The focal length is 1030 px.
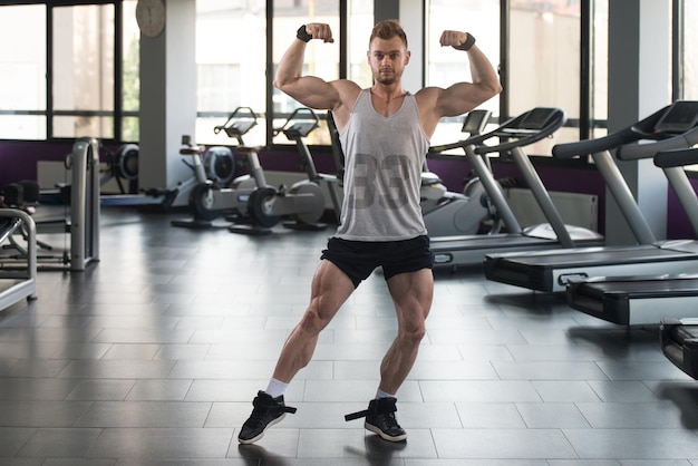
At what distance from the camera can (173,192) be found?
1104cm

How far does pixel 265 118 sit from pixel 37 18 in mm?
3767

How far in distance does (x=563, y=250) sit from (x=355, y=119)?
3.71m

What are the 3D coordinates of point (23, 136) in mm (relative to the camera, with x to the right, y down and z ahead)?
(-4300, -1276, 13578)

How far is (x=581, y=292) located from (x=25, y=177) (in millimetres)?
9917

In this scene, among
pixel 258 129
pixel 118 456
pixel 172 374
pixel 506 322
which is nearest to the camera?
pixel 118 456

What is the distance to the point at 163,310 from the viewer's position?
581cm

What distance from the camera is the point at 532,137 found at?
687 centimetres

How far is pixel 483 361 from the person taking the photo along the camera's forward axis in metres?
4.57

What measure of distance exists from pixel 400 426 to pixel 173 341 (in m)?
1.78

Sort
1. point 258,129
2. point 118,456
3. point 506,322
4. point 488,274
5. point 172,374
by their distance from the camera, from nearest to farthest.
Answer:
point 118,456 < point 172,374 < point 506,322 < point 488,274 < point 258,129

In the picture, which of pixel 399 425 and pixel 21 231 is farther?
pixel 21 231

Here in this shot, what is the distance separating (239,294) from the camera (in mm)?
6340

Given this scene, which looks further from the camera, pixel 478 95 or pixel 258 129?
pixel 258 129

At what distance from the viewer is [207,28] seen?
1223 centimetres

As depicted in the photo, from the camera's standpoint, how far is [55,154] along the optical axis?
1323 cm

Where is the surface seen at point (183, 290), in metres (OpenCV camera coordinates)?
(-1.05, 0.36, 6.49)

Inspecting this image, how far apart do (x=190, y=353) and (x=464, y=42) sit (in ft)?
7.09

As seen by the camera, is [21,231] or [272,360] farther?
[21,231]

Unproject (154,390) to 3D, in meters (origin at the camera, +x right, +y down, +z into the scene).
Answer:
(-0.77, 0.62, 4.04)

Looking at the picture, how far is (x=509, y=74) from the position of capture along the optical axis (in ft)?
30.9

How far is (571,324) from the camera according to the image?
17.7 feet

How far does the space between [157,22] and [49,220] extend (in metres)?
4.25
